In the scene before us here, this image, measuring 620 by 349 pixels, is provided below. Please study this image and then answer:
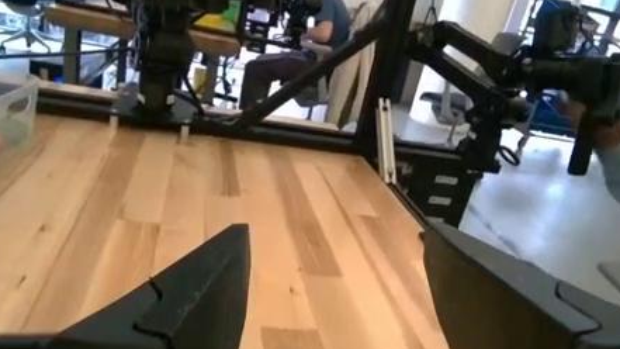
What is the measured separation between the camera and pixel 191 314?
6.4cm

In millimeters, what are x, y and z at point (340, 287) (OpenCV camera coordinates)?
(28, 104, 424)

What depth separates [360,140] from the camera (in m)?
0.796

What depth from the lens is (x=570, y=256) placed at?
259.1 centimetres

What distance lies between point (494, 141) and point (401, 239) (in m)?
0.410

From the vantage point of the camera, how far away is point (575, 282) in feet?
7.625

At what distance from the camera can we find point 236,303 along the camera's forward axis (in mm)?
88

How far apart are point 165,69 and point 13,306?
1.466ft

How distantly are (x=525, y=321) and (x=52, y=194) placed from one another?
0.499 m

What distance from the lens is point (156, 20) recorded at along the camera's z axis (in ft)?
2.092

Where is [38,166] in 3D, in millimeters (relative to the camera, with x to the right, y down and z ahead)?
(-313, -9, 517)

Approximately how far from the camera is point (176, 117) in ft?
2.321

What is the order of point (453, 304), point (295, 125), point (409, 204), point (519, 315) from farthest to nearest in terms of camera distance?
1. point (295, 125)
2. point (409, 204)
3. point (453, 304)
4. point (519, 315)

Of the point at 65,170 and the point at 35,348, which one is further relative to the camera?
the point at 65,170

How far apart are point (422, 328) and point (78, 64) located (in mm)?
2008

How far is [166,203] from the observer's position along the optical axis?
0.502m

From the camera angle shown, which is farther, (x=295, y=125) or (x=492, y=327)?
(x=295, y=125)

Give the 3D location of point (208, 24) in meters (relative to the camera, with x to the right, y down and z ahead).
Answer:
(-0.432, -0.638, 1.915)

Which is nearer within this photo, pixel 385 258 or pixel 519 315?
pixel 519 315

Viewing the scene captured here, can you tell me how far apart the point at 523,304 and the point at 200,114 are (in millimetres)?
709

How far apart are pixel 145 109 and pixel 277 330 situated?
0.477m

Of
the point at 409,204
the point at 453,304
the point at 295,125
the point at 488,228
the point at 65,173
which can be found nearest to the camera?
the point at 453,304

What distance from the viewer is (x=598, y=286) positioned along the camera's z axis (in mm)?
2339
